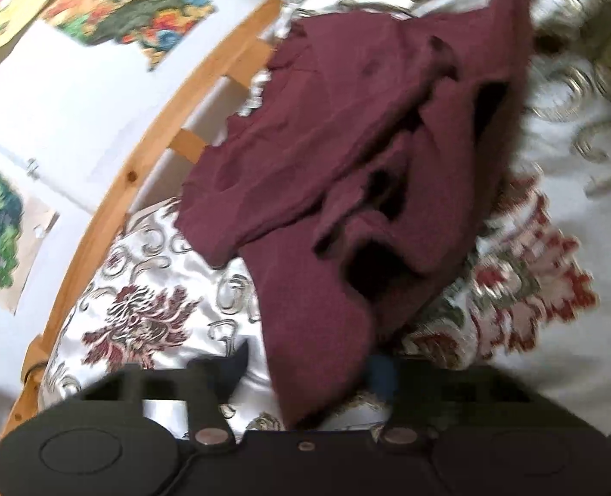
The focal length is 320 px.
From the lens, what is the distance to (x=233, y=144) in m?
0.440

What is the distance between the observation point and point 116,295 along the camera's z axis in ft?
1.291

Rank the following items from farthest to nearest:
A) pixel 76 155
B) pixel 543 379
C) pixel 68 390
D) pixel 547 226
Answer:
1. pixel 76 155
2. pixel 68 390
3. pixel 547 226
4. pixel 543 379

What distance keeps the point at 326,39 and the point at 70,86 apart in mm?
531

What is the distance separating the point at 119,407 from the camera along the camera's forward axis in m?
0.062

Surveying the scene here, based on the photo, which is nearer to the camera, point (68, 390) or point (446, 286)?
point (446, 286)

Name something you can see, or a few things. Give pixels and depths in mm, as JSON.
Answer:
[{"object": "patterned bedspread", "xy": [144, 314], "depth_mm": 350}, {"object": "maroon long-sleeved garment", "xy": [347, 142], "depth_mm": 248}]

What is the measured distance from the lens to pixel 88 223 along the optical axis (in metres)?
0.547

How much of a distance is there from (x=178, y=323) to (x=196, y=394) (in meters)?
0.279

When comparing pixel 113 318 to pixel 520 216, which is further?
pixel 113 318

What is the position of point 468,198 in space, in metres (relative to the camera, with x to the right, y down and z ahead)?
(0.075, -0.024, 0.136)

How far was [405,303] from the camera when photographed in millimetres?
135

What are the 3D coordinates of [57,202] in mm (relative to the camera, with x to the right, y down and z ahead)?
(-504, -101, 509)

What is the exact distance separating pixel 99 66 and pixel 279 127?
1.595ft

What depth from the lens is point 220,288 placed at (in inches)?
12.86

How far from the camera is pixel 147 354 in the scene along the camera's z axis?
0.872ft

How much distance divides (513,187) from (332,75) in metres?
0.297

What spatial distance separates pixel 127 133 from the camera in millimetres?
560
